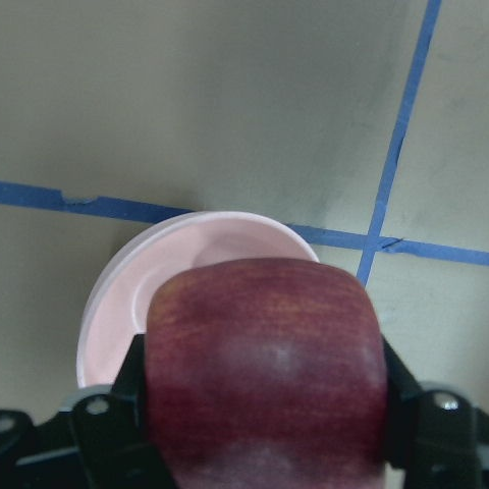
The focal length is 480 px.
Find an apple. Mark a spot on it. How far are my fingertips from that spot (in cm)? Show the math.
Where the fingertips would meet: pixel (256, 358), depth ≈ 15.9 cm
Apple: pixel (267, 369), depth ≈ 11.5 cm
Forward = object depth − fingertip depth = 11.5 − 15.9 = -4.4 cm
Right of the fingertips ≈ -0.1 cm
Down from the fingertips ≈ -0.8 cm
Straight-line distance = √(forward² + right² + down²) = √((-4.4)² + (-0.1)² + (-0.8)²) = 4.5 cm
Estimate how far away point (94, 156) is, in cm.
21.9
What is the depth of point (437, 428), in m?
0.098
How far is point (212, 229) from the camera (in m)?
0.232
